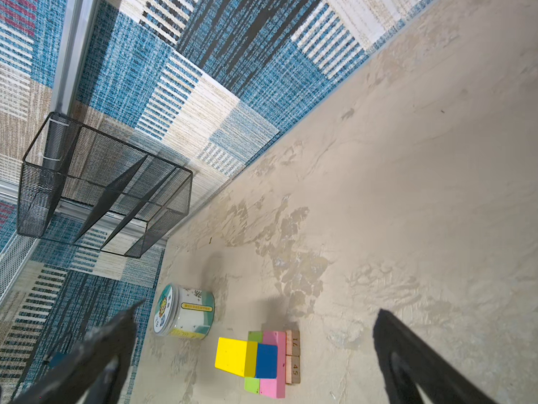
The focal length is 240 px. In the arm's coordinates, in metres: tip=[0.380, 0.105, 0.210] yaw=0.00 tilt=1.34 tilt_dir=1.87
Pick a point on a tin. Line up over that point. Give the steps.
Tin: pixel (184, 316)
Going straight down, the gripper lands at: (452, 370)
Error right in the image ~ -0.359 m
Error up in the image ~ 0.105 m
Image right, in the arm's axes = (cos(yaw), sin(yaw)) = (cos(0.00), sin(0.00)) = (1.000, 0.000)
Image up, in the arm's axes = (-sin(yaw), cos(yaw)) = (0.000, 1.000)
Move = error right * image right + error up * image up = -0.359 * (1.000, 0.000) + 0.105 * (0.000, 1.000) = (-0.359, 0.105) m
Goal = tip + move = (0.380, 0.105) + (-0.359, 0.105) = (0.021, 0.210) m
Distance to move = sqrt((-0.359)**2 + 0.105**2) = 0.374 m
Lined up to begin with (within 0.02 m)? 0.374 >= 0.02, so no
